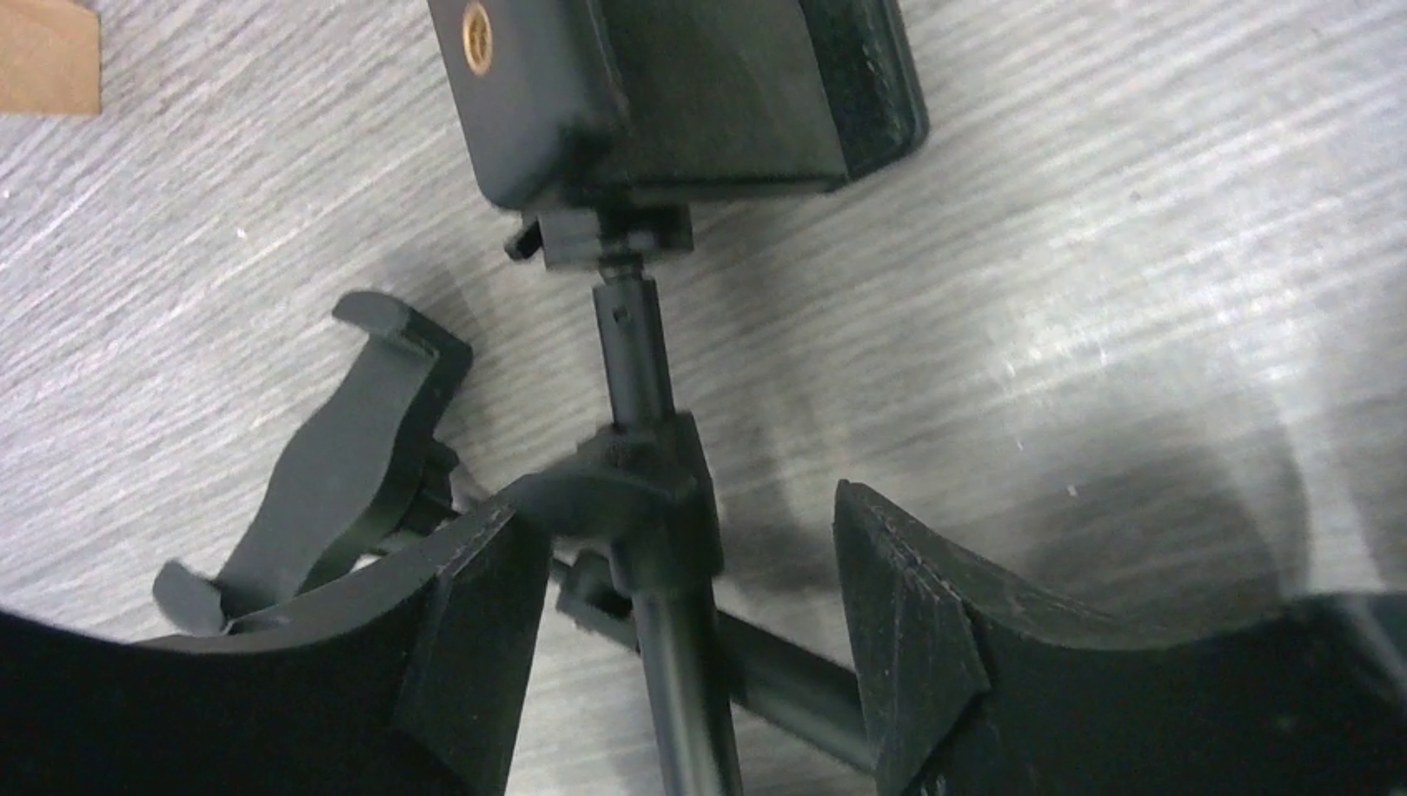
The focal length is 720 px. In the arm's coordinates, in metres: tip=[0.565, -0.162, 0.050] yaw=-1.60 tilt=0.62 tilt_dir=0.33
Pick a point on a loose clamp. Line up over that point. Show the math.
Loose clamp: pixel (332, 466)
Going straight down, the gripper lands at: (688, 488)
Gap right in the image ≈ -0.078 m
Gap up in the image ≈ 0.001 m
Image right, in the arm's axes = (cos(yaw), sin(yaw)) = (cos(-1.60), sin(-1.60)) = (-0.029, -1.000)
Image up, in the arm's axes = (-sin(yaw), cos(yaw)) = (1.000, -0.029)
Move = gap right × image right + gap up × image up = -0.078 × (-0.029, -1.000) + 0.001 × (1.000, -0.029) = (0.003, 0.078) m
Target = tip + move = (0.565, -0.162) + (0.003, 0.078) = (0.568, -0.084) m
Length of the move = √(0.003² + 0.078²) = 0.078 m
Lined up already (within 0.02 m)? 0.078 ≥ 0.02, so no
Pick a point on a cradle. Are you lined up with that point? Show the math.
Cradle: pixel (664, 85)
Going straight down, the gripper lands at: (688, 488)
Gap right in the image ≈ 0.006 m (measured in the arm's xy plane; from this camera angle, the point appears left of the landing spot)
Gap up in the image ≈ 0.073 m
Image right, in the arm's axes = (cos(yaw), sin(yaw)) = (cos(-1.60), sin(-1.60)) = (-0.029, -1.000)
Image up, in the arm's axes = (-sin(yaw), cos(yaw)) = (1.000, -0.029)
Move = gap right × image right + gap up × image up = 0.006 × (-0.029, -1.000) + 0.073 × (1.000, -0.029) = (0.073, -0.008) m
Target = tip + move = (0.565, -0.162) + (0.073, -0.008) = (0.638, -0.170) m
Length of the move = √(0.073² + (-0.008)²) = 0.073 m
Lined up (within 0.02 m)? 0.073 ≥ 0.02, so no
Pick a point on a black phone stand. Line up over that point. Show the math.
Black phone stand: pixel (639, 417)
Going straight down, the gripper lands at: (688, 488)
Gap right in the image ≈ -0.005 m
Gap up in the image ≈ 0.021 m
Image right, in the arm's axes = (cos(yaw), sin(yaw)) = (cos(-1.60), sin(-1.60)) = (-0.029, -1.000)
Image up, in the arm's axes = (-sin(yaw), cos(yaw)) = (1.000, -0.029)
Move = gap right × image right + gap up × image up = -0.005 × (-0.029, -1.000) + 0.021 × (1.000, -0.029) = (0.021, 0.004) m
Target = tip + move = (0.565, -0.162) + (0.021, 0.004) = (0.586, -0.158) m
Length of the move = √(0.021² + 0.004²) = 0.021 m
Lined up already (within 0.02 m)? 0.021 ≥ 0.02, so no
